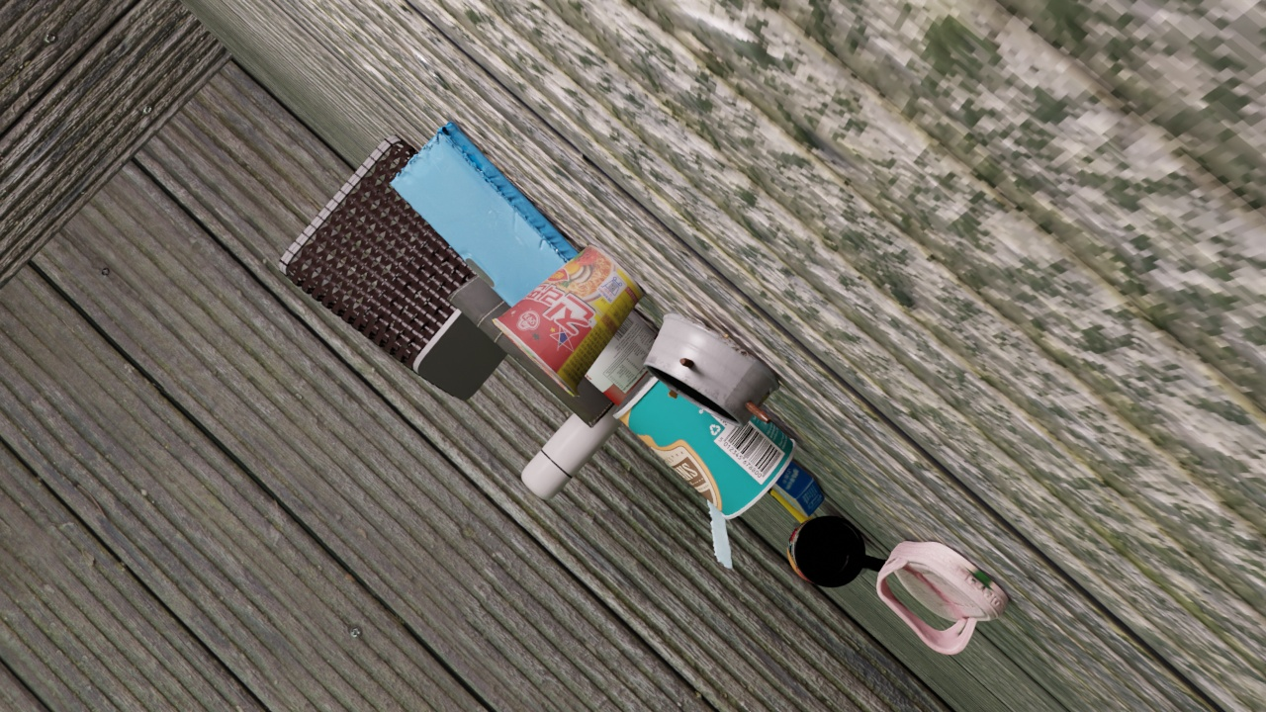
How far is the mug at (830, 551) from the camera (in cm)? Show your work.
Endpoints: (789, 560), (885, 560)
Real size ≈ 11.6 cm
Size in pixels = 885 − 789 = 96 px
Focal length ≈ 910 px
Distance = focal length × real size ÷ size in pixels = 910 × 11.6 ÷ 96 = 110.0 cm
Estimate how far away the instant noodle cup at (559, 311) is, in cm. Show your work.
Endpoints: (620, 265), (532, 360)
Real size ≈ 11.7 cm
Size in pixels = √((620 − 532)² + (360 − 265)²) = 129 px
Distance = focal length × real size ÷ size in pixels = 910 × 11.7 ÷ 129 = 82.5 cm
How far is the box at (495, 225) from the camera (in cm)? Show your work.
Endpoints: (418, 151), (543, 281)
Real size ≈ 17.3 cm
Size in pixels = √((543 − 418)² + (281 − 151)²) = 180 px
Distance = focal length × real size ÷ size in pixels = 910 × 17.3 ÷ 180 = 87.5 cm
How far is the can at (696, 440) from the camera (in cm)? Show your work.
Endpoints: (647, 380), (771, 487)
Real size ≈ 15.5 cm
Size in pixels = √((771 − 647)² + (487 − 380)²) = 164 px
Distance = focal length × real size ÷ size in pixels = 910 × 15.5 ÷ 164 = 86.0 cm
